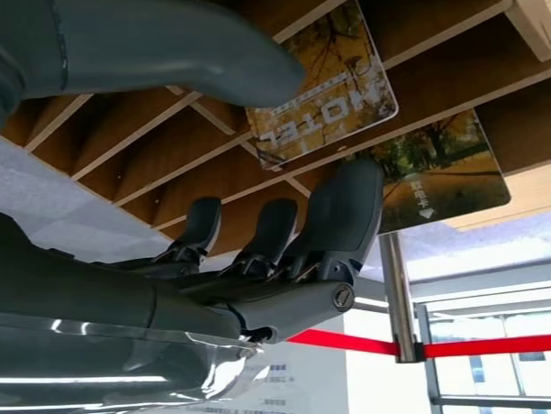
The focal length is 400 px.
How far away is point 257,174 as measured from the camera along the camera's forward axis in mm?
191

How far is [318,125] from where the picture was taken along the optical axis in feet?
0.46

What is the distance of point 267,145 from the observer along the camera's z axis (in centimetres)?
15.1

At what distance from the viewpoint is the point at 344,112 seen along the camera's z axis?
0.443 ft

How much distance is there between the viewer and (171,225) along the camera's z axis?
0.765 ft

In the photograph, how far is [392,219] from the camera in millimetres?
167

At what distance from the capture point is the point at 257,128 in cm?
15.3

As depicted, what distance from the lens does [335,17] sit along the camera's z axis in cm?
14.2

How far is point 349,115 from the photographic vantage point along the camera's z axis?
13.4 cm
